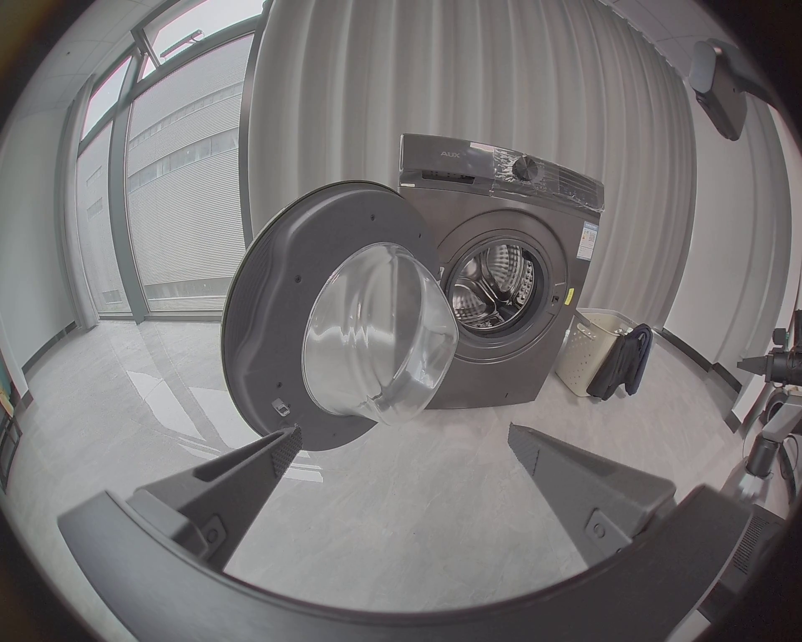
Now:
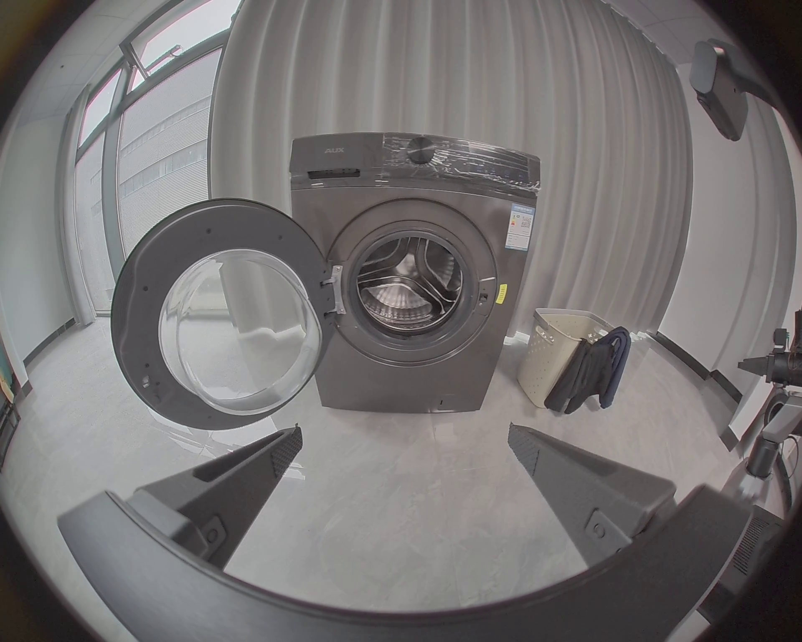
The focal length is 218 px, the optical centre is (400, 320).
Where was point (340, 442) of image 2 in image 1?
[418, 441]
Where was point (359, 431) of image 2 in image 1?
[434, 429]
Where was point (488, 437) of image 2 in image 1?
[546, 424]
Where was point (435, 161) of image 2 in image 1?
[535, 179]
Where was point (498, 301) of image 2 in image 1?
[566, 303]
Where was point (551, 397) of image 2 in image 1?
[592, 386]
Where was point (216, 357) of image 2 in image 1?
hidden
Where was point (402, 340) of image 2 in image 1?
[480, 338]
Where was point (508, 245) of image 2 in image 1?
[578, 255]
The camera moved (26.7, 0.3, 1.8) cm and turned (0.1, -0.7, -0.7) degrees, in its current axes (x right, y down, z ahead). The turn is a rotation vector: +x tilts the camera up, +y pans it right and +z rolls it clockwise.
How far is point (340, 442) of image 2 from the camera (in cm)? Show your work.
In image 1: (418, 441)
Lens distortion: too large to triangulate
Depth by eye ≈ 65.7 cm
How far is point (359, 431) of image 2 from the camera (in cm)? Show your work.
In image 1: (434, 429)
Lens distortion: too large to triangulate
Depth by eye ≈ 69.9 cm
